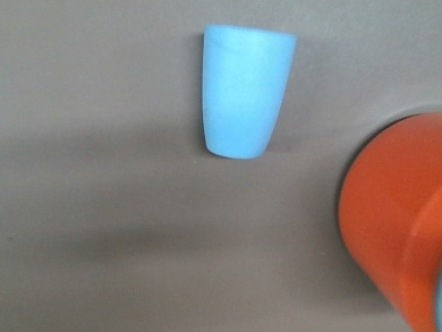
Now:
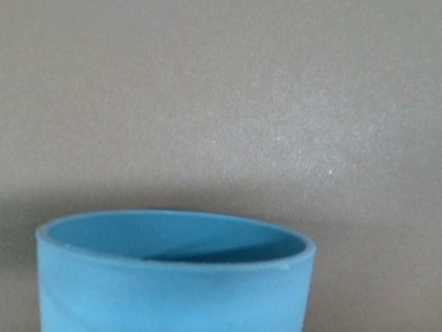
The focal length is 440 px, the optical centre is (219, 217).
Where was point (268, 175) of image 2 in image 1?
[289, 9]
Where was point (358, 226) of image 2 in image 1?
[325, 34]
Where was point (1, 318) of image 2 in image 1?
[176, 68]
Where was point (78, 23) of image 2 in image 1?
out of view
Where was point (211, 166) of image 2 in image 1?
[266, 4]
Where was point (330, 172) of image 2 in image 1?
[315, 9]
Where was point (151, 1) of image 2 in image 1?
out of view
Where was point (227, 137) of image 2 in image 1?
out of view
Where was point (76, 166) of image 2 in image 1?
[210, 2]
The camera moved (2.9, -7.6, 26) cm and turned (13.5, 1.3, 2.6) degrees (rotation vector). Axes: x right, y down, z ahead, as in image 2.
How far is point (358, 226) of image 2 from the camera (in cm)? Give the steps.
Same point in image 1: (325, 34)
Lens distortion: small
Corrected for the turn = (325, 34) rotated by (-13.5, -1.3, -2.6) degrees = (302, 143)
Parallax in y = 143 - 226 = -83 px
Pixels from centre = 143 - 217 = -74 px
Depth = (focal length * move down - pixels from centre * move ahead) / parallax = (440 * (-7.6) - (-74) * 26) / (-83) = (-3344 - (-1924)) / (-83) = -1420 / (-83) = 17.1 cm
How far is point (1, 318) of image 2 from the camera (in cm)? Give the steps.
Same point in image 1: (176, 68)
Lens distortion: small
Corrected for the turn = (176, 68) rotated by (-13.5, -1.3, -2.6) degrees = (164, 179)
Parallax in x = 164 - 1 = 163 px
Pixels from centre = 164 - 219 = -55 px
Depth = (focal length * move right - pixels from centre * move ahead) / parallax = (440 * 2.9 - (-55) * 26) / 163 = (1276 - (-1430)) / 163 = 2706 / 163 = 16.6 cm
